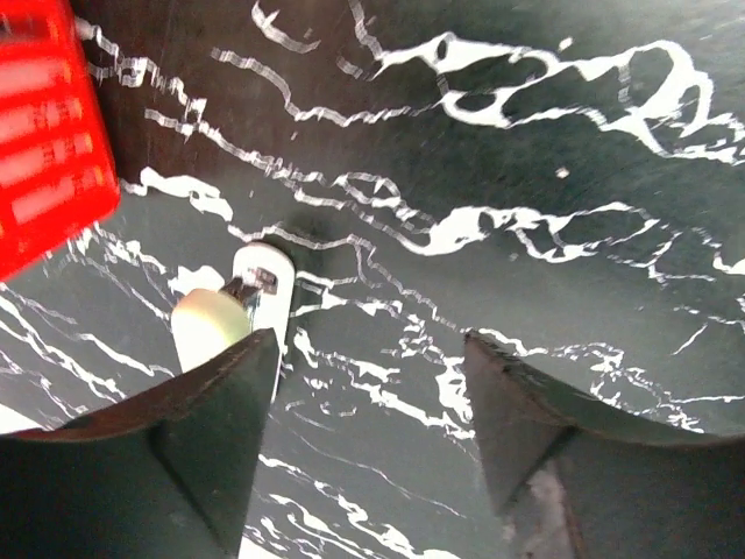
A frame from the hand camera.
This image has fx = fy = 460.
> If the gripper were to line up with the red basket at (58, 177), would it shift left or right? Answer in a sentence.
For alignment with the red basket at (58, 177), the direction of travel is left.
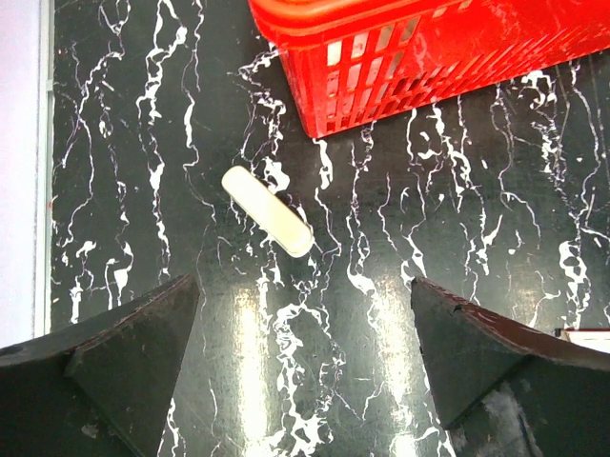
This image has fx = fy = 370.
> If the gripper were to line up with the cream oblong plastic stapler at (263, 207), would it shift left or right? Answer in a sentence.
For alignment with the cream oblong plastic stapler at (263, 207), the direction of travel is left.
